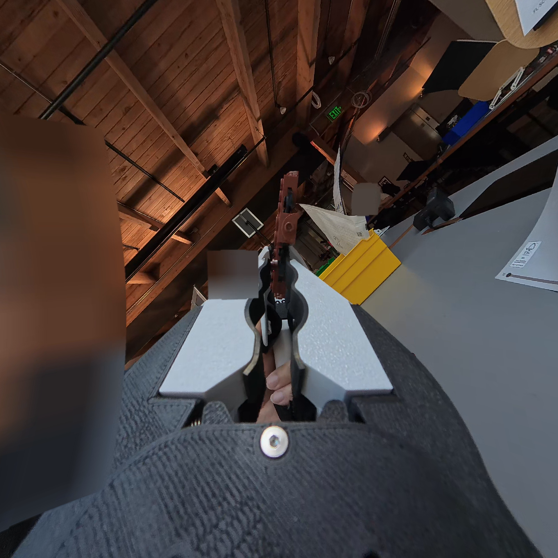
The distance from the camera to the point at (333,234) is 63 cm.
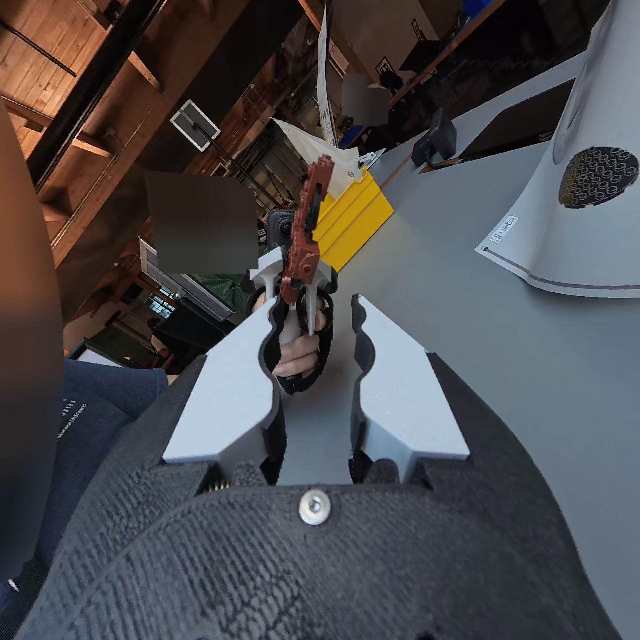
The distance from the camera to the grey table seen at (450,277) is 28 cm.
